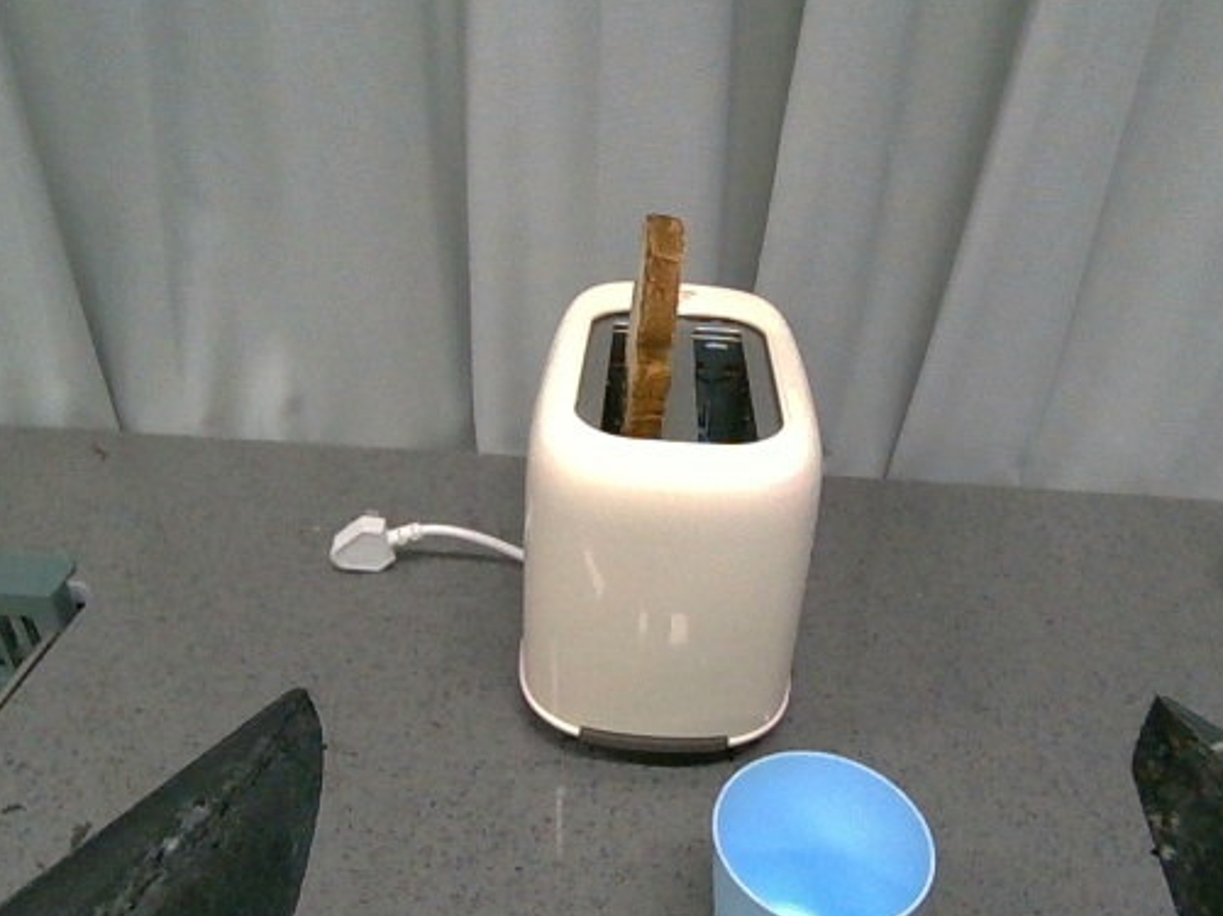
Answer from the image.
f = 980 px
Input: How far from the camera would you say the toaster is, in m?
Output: Maybe 0.410 meters.
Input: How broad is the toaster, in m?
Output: 0.126 meters
